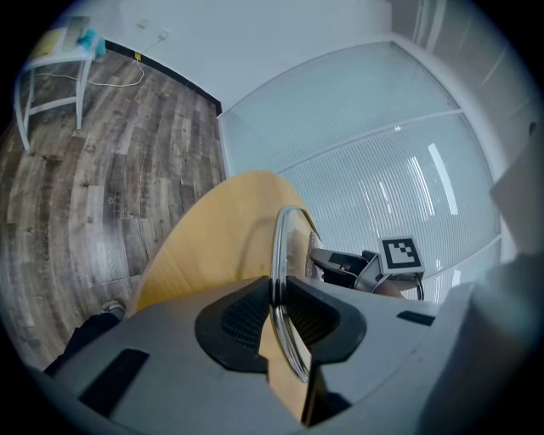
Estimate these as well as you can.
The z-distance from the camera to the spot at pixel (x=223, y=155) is 121.8 cm.
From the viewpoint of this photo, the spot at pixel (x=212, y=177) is 104.9 cm away.
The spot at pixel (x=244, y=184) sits 21.1 cm from the camera.
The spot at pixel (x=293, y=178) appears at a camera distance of 93.5 cm.
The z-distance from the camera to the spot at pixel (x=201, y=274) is 10.4 cm.
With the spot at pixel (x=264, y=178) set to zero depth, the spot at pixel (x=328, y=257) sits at -7.4 cm.
